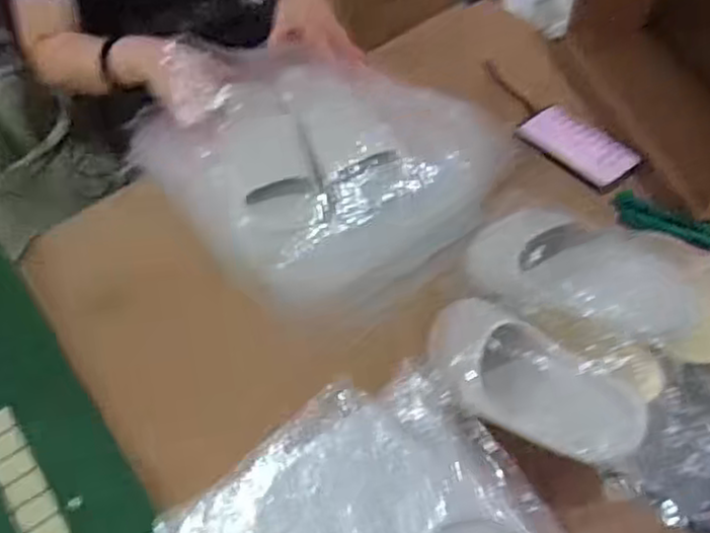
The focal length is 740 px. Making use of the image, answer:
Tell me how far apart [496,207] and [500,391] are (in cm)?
24.7

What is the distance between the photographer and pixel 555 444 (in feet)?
2.191

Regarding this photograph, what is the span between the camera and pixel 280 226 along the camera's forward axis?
854 millimetres

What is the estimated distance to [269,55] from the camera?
1.017 m

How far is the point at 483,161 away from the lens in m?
0.928

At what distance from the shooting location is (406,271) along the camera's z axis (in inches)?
33.01

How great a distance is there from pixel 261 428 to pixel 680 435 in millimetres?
431

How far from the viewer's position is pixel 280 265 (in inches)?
32.98

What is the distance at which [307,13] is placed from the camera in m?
1.039

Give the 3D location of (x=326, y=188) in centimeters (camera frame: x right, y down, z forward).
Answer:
(-3.0, -8.5, 87.9)

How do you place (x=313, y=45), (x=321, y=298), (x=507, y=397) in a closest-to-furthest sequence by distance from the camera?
(x=507, y=397) < (x=321, y=298) < (x=313, y=45)

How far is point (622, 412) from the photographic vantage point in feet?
2.041

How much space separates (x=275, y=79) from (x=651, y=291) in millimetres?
570

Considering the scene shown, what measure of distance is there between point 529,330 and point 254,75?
1.744ft

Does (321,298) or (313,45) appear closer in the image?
(321,298)

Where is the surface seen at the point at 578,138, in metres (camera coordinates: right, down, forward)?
(0.284, -0.157, 0.941)

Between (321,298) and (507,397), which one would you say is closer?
(507,397)

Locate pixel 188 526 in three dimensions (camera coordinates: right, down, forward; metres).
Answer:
(-0.159, 0.253, 0.698)

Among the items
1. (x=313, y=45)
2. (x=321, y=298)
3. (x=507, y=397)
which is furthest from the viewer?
(x=313, y=45)

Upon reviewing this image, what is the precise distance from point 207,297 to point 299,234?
0.133 meters

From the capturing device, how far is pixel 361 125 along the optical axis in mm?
925

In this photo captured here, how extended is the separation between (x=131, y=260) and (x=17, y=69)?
46.9 centimetres
